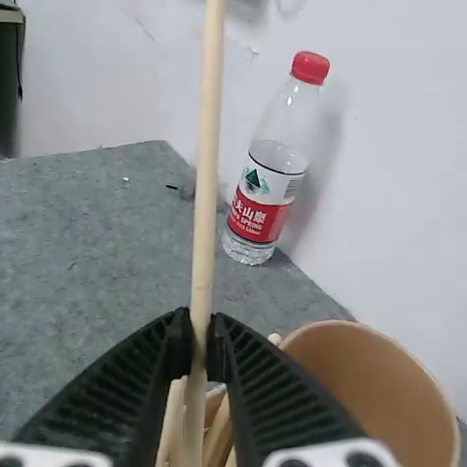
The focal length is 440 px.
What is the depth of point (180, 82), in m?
0.583
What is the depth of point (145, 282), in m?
0.439
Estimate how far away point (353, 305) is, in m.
0.462
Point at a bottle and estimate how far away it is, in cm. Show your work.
Position in the image: (281, 150)
Opposite edges: (236, 259), (319, 56)
Size in pixels = √((319 − 236)² + (259 − 56)²) = 219 px
Real size ≈ 22.0 cm
Distance from the camera = focal length × real size ÷ size in pixels = 440 × 22.0 ÷ 219 = 44.2 cm
